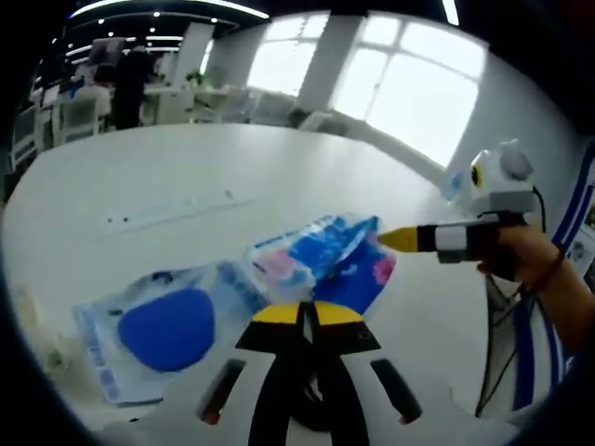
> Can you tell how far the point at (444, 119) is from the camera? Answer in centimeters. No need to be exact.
~152 centimeters
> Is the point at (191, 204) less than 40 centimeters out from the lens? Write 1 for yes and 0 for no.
1
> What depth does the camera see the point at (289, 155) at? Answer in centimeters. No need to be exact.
~64 centimeters
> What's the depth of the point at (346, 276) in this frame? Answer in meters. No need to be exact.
~0.14 meters
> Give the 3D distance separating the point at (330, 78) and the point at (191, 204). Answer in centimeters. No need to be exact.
~282 centimeters
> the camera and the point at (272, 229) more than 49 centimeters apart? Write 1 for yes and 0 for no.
0
